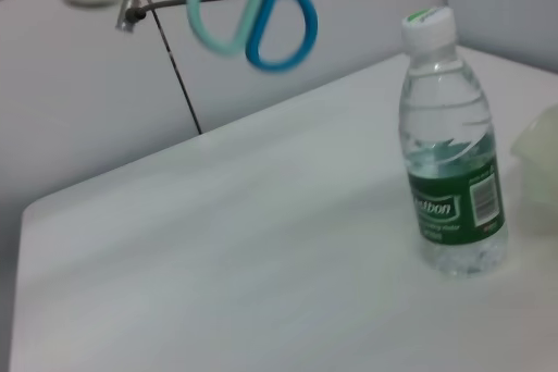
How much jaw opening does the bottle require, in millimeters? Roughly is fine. 58 millimeters.
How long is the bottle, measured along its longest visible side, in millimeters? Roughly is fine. 181 millimeters.
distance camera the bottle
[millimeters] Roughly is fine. 414 millimeters.
